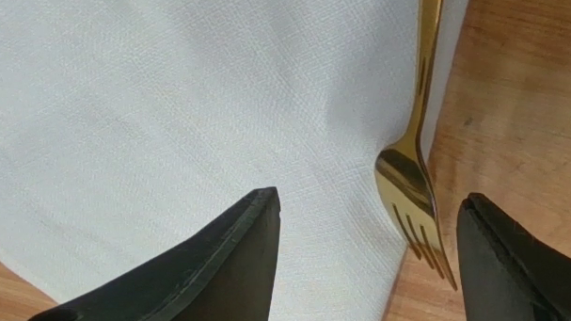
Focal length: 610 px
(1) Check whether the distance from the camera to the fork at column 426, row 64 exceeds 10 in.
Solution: no
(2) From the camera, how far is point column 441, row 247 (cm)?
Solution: ~18.6 cm
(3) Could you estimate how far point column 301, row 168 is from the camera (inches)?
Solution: ~7.4 in
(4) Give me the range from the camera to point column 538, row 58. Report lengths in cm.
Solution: ~14.3 cm
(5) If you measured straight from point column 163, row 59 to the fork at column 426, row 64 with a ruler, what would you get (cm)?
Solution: ~7.6 cm
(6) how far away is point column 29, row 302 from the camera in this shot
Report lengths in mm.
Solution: ~286 mm
